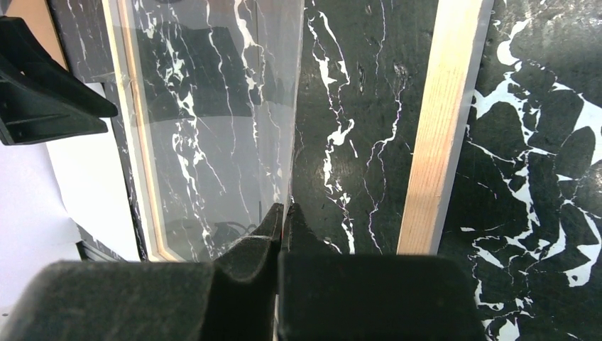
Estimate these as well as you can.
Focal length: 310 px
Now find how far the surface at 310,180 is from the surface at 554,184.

0.131 m

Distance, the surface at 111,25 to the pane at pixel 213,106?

0.158 m

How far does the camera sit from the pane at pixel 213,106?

0.260 m

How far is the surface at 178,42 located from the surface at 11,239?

0.687 m

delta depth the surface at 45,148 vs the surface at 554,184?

0.560 m

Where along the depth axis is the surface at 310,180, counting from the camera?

0.212 m

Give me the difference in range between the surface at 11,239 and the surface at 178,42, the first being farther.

0.382 m

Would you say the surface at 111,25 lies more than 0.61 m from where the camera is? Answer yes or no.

no

